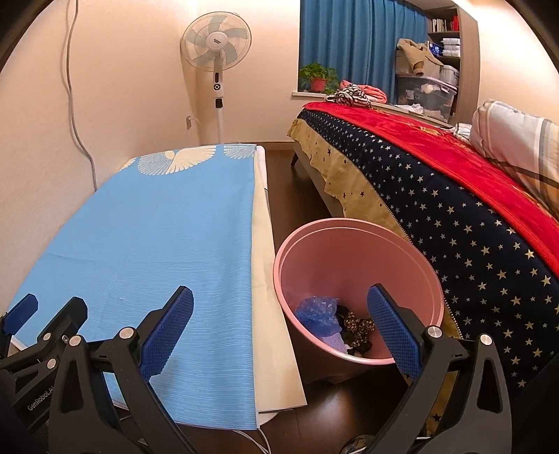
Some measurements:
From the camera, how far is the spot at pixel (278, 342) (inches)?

The spot at pixel (278, 342) sits 7.0 in from the camera.

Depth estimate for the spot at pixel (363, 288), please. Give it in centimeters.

The camera is separated from the spot at pixel (363, 288) by 39.6 cm.

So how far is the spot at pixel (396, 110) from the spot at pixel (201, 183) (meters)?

The direct distance between the spot at pixel (396, 110) and the spot at pixel (201, 183) works out to 1.925 m.

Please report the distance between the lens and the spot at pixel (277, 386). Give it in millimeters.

Seen from the camera, the spot at pixel (277, 386) lies at a depth of 141 mm.

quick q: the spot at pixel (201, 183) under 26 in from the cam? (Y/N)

Y

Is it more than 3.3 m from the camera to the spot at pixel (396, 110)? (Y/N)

N

